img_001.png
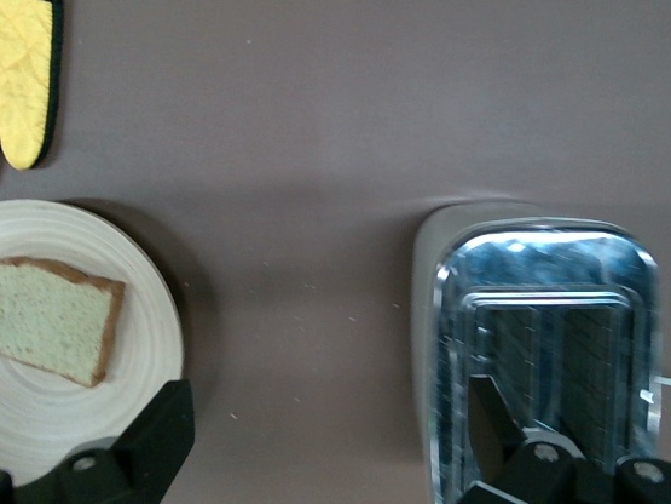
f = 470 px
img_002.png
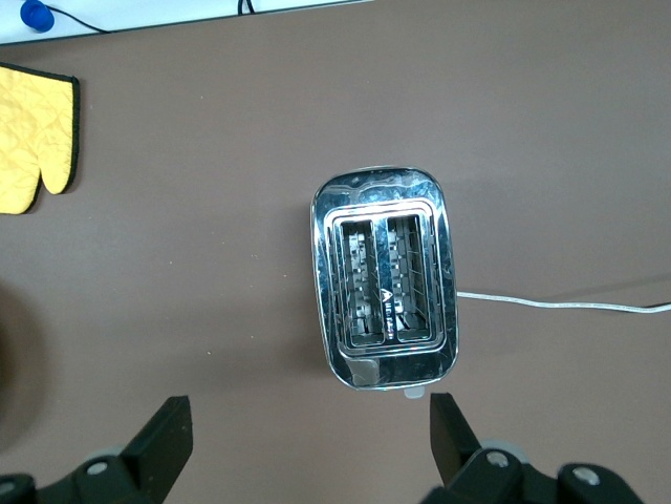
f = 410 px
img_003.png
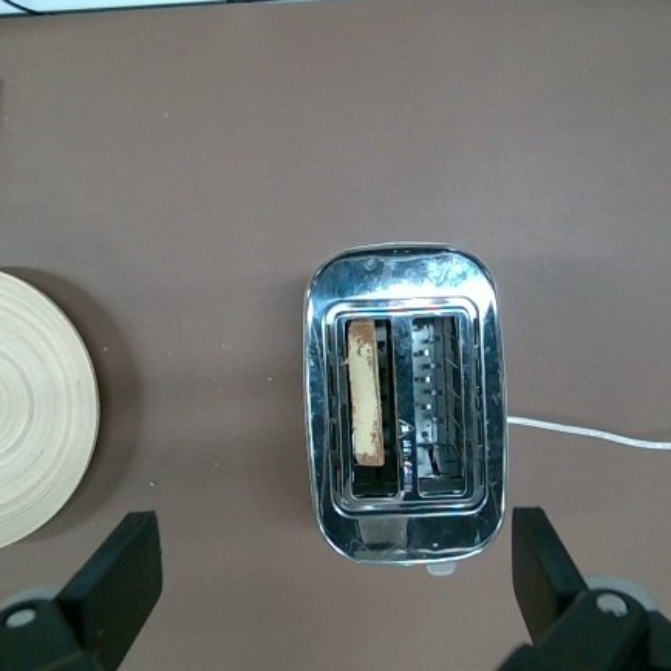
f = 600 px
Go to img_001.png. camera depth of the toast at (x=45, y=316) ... 47.6 cm
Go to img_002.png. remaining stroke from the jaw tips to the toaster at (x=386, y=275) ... 28.7 cm
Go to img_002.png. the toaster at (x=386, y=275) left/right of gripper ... right
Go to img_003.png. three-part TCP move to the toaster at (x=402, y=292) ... 3.4 cm to the right, 3.3 cm up, 29.6 cm forward
